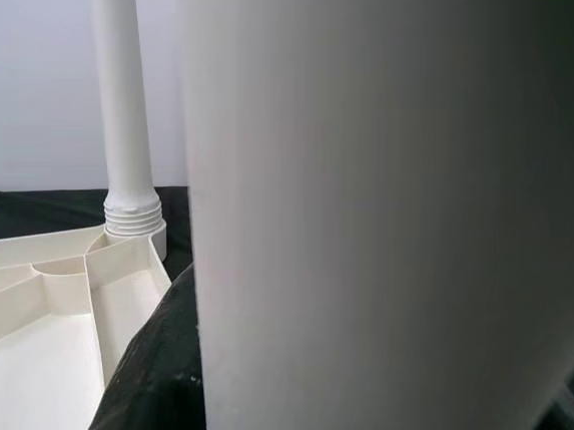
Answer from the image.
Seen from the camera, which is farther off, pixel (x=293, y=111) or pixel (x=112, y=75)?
pixel (x=112, y=75)
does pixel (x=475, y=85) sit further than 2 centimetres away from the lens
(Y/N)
Y
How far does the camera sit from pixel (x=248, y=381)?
~6.2 centimetres
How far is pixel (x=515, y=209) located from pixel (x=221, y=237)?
~3.8 centimetres
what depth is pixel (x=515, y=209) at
~5.0 centimetres
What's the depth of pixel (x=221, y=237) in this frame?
~5.9 centimetres
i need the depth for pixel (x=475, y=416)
~6.2 centimetres
